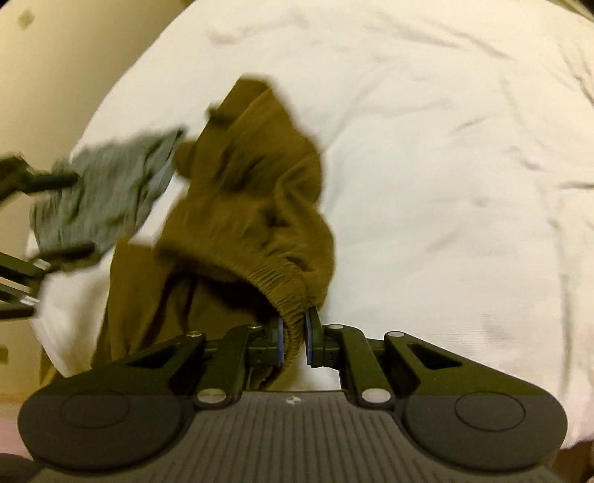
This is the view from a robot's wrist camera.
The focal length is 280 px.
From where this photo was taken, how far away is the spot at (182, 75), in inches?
16 inches
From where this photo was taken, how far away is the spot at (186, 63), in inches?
17 inches
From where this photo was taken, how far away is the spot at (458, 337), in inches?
8 inches
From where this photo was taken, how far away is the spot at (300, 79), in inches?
14 inches
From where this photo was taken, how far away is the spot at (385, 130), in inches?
12 inches
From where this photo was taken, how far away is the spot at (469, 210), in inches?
10 inches
